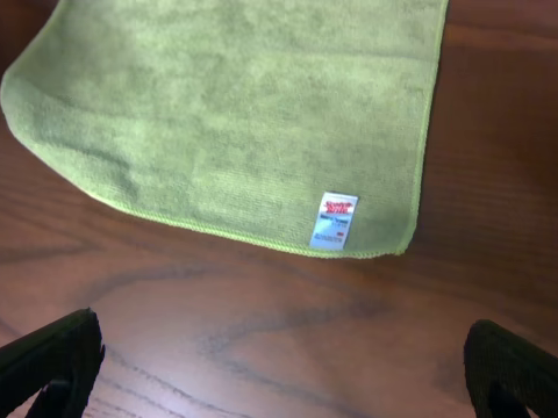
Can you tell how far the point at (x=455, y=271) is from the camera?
22.2 centimetres

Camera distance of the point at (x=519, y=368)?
7.4 centimetres

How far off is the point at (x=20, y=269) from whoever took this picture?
26.3 centimetres

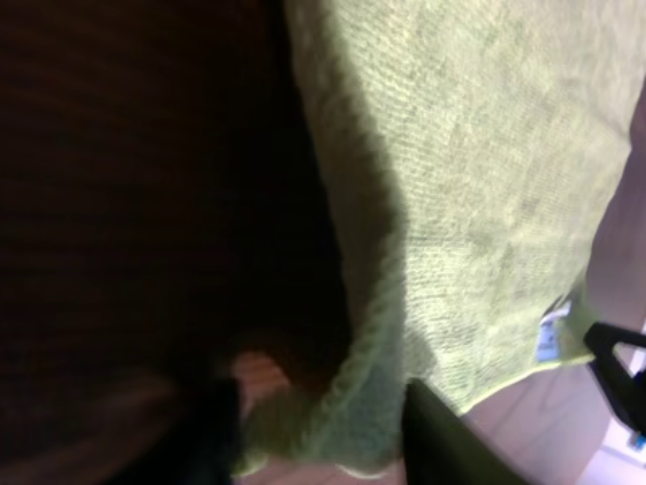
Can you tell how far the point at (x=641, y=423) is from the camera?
25.0 centimetres

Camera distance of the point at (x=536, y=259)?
21.3 centimetres

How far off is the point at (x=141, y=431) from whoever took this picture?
8.3 centimetres

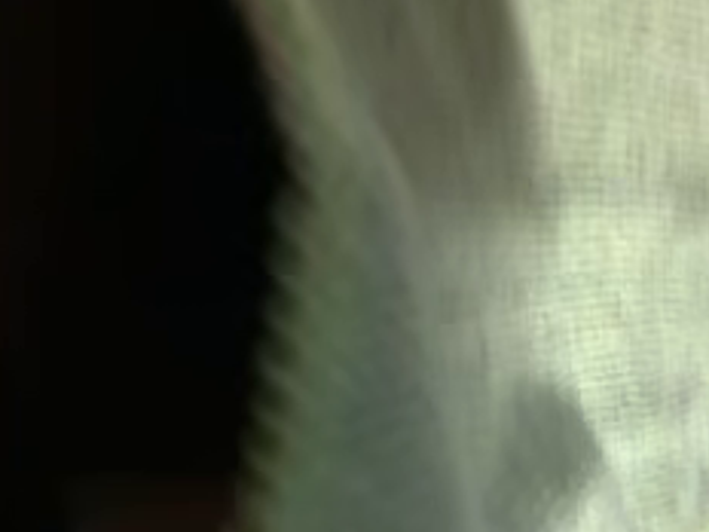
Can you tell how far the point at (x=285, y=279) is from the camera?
10.9 centimetres

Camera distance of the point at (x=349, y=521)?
9.5 centimetres

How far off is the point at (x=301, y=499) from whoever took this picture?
9.0 centimetres

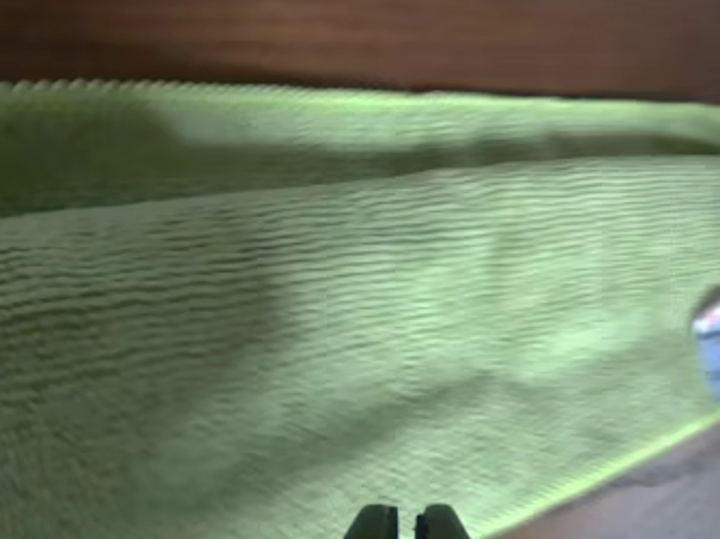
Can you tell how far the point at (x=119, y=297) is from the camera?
10.9 centimetres

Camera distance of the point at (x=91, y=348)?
10.5 centimetres

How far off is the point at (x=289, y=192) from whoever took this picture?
13.9 centimetres

